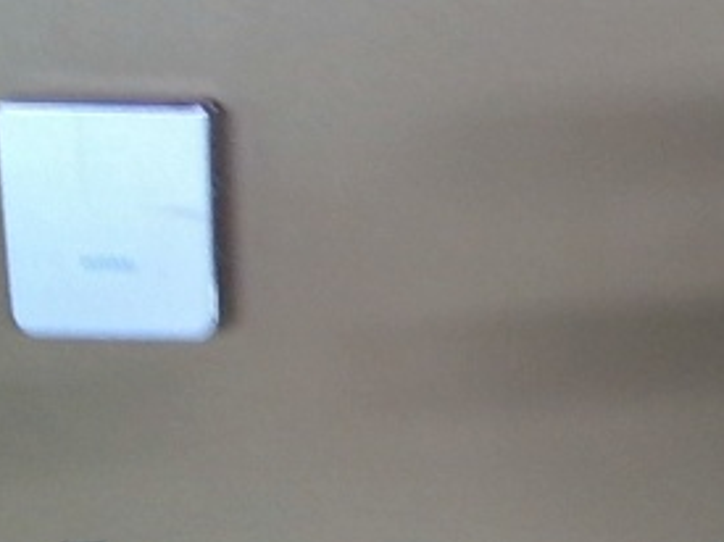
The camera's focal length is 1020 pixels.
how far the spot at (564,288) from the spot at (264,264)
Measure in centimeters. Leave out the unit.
11
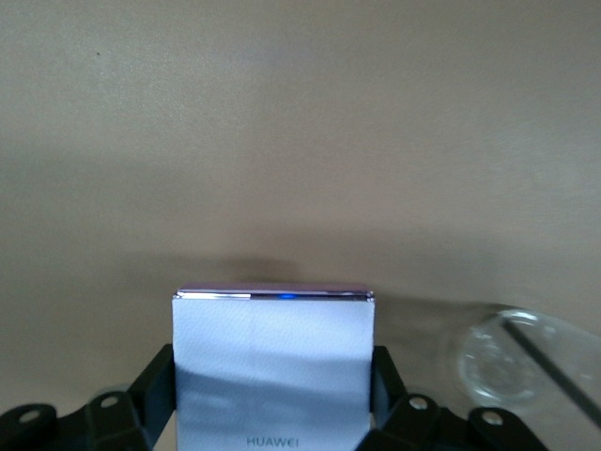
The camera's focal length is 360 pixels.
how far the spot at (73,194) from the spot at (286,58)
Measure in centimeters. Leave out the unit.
13
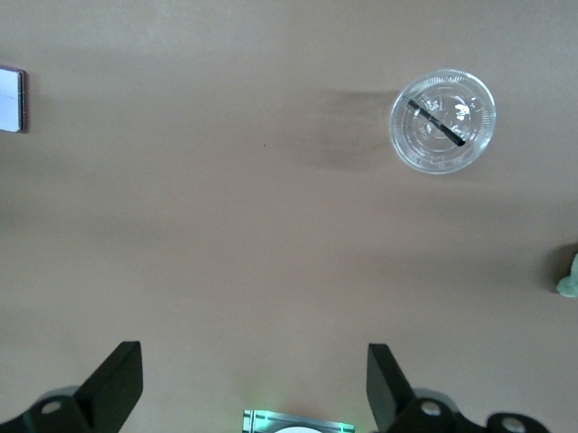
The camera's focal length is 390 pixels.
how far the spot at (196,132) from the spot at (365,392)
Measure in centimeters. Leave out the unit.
50
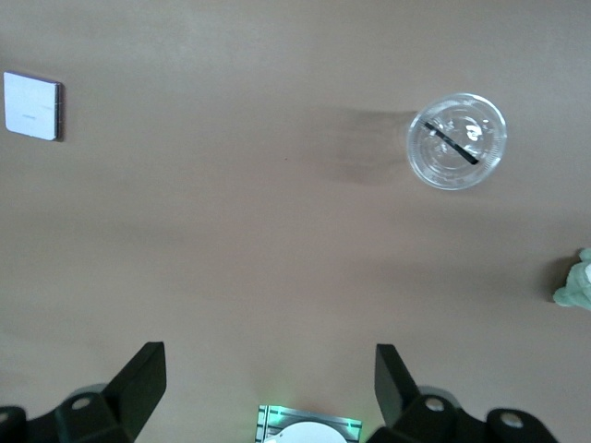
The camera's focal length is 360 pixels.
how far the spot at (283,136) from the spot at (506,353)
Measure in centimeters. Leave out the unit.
51
